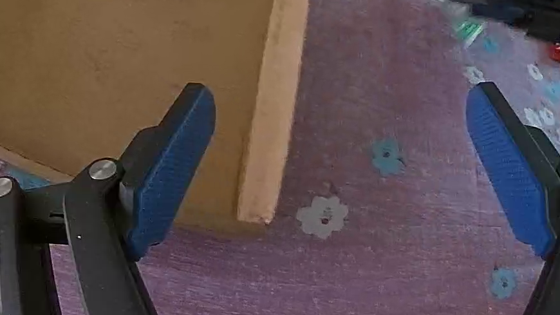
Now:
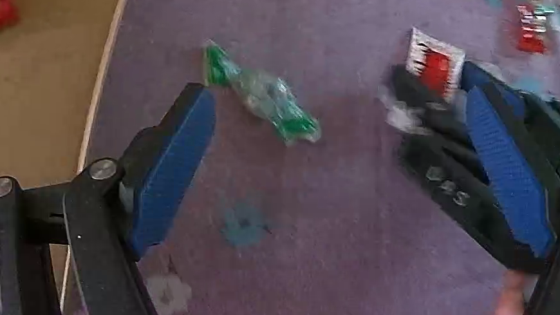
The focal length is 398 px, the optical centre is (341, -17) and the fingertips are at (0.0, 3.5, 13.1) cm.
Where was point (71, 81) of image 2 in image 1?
[244, 34]
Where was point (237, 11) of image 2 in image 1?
[365, 1]
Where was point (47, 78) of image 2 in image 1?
[222, 29]
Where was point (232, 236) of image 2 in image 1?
[378, 164]
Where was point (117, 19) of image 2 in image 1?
out of view
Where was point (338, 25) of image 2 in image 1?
[433, 22]
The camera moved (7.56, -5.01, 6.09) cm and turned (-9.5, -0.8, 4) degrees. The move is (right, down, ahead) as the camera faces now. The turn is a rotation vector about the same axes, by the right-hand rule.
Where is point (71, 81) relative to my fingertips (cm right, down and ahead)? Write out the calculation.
Same point in image 1: (244, 34)
Lens distortion: too large to triangulate
Depth ~ 14.8 cm
Right of the camera ~ -12.4 cm
Down from the camera ~ 4.5 cm
From the fingertips = (right, down, depth) - fingertips = (-12.4, 4.5, 14.8) - (0.0, 3.5, 13.1) = (-12.4, 1.0, 1.7) cm
Between the fingers? no
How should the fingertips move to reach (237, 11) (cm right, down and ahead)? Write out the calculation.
Same point in image 1: (365, 1)
Lens distortion: small
With the camera's turn undone = (365, 1) rotated by (9.5, 0.8, -4) degrees = (370, -67)
Parallax in x = 370 - 237 = 133 px
Pixels from centre = 370 - 341 = 29 px
Depth = (focal length * move right - pixels from centre * move ahead) / parallax = (398 * 7.56 - 29 * 6.09) / 133 = (3008.88 - 176.61) / 133 = 2832.27 / 133 = 21.3 cm
Right of the camera ~ -5.7 cm
Down from the camera ~ 1.6 cm
From the fingertips = (right, down, depth) - fingertips = (-5.7, 1.6, 21.3) - (0.0, 3.5, 13.1) = (-5.7, -1.9, 8.2) cm
Between the fingers? no
